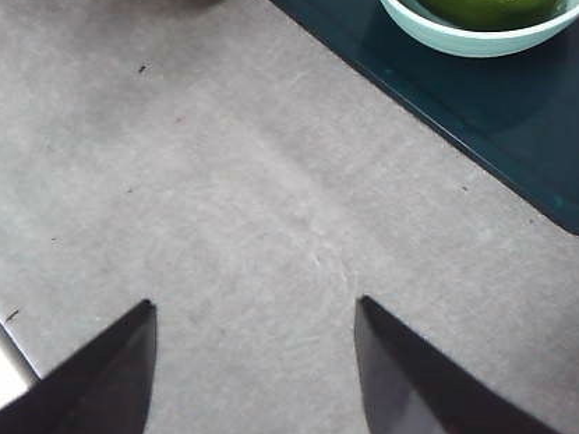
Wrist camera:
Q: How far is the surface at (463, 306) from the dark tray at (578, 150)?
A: Best guess: 9.7 centimetres.
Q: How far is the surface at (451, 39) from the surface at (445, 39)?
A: Best guess: 0.3 centimetres.
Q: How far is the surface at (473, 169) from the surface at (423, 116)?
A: Best guess: 3.8 centimetres.
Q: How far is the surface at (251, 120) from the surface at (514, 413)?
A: Best guess: 28.4 centimetres.
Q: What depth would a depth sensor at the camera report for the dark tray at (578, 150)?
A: About 32.2 centimetres from the camera.
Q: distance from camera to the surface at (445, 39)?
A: That's 29.8 centimetres.
